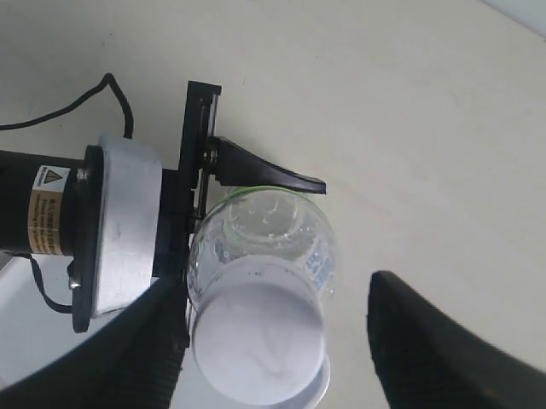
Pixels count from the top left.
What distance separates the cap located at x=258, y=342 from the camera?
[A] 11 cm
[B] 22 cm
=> A
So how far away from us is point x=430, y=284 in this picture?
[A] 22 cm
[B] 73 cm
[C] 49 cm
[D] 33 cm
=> D
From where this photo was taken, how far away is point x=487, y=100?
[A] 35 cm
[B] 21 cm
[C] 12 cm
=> A
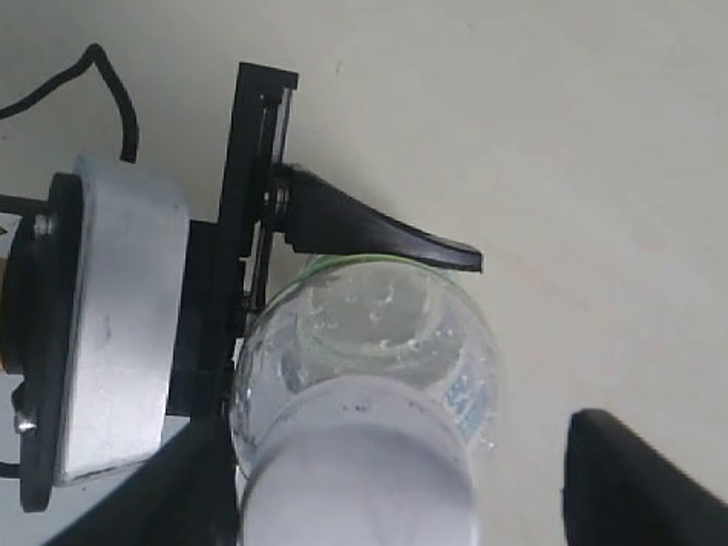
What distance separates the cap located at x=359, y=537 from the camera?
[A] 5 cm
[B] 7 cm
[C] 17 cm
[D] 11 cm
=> D
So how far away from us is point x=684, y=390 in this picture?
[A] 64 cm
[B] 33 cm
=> B
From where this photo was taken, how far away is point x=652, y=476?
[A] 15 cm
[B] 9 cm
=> B
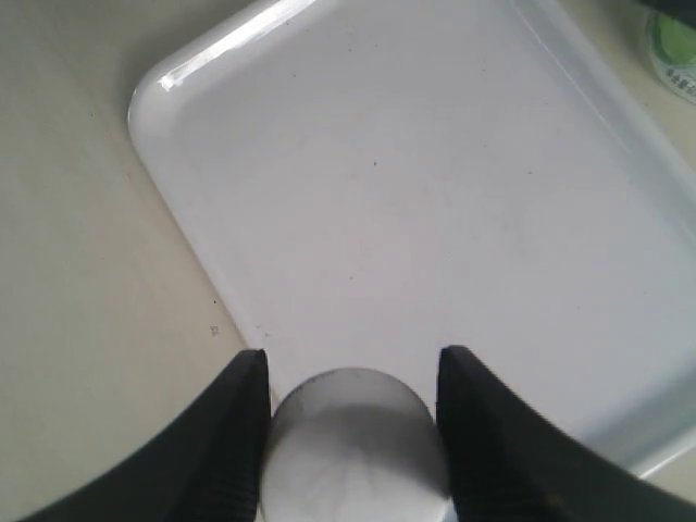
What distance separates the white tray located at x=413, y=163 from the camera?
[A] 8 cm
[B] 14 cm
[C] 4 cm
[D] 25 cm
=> D
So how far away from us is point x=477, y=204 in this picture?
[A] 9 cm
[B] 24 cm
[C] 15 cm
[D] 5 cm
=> B
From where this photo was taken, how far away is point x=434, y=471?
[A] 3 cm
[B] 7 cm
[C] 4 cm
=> B
